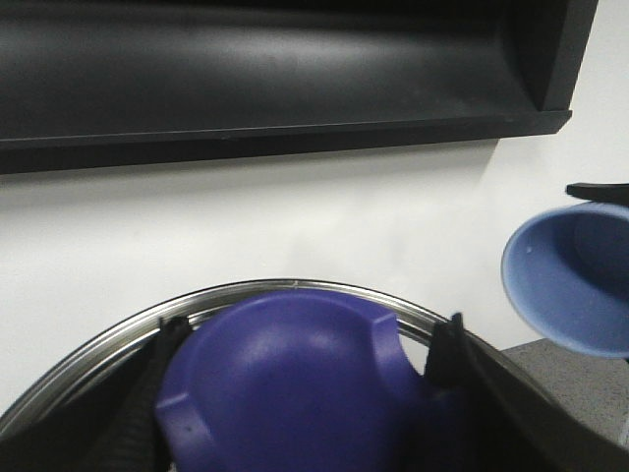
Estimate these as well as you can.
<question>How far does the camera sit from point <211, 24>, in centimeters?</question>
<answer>34.7cm from the camera.</answer>
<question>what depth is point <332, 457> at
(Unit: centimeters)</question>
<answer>8.6cm from the camera.</answer>
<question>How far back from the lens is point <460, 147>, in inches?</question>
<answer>Depth: 19.7in.</answer>
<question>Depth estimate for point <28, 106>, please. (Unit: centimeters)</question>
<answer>That's 29.3cm.</answer>
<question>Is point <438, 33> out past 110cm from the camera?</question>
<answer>No.</answer>
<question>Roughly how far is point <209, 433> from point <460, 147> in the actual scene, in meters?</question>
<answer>The distance is about 0.464m.</answer>
